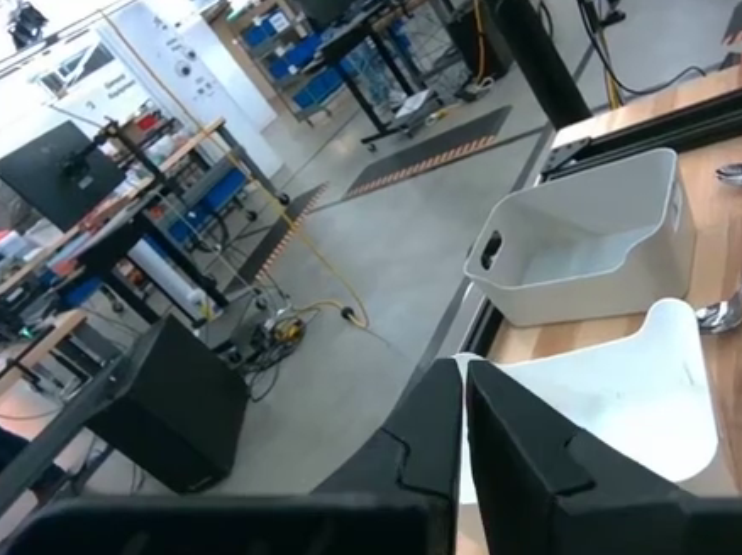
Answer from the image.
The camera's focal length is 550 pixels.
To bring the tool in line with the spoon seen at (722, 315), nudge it right.
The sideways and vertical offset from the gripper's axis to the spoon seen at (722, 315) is 0.22 m right and 0.11 m down.
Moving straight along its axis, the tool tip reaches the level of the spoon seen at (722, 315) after 0.29 m.
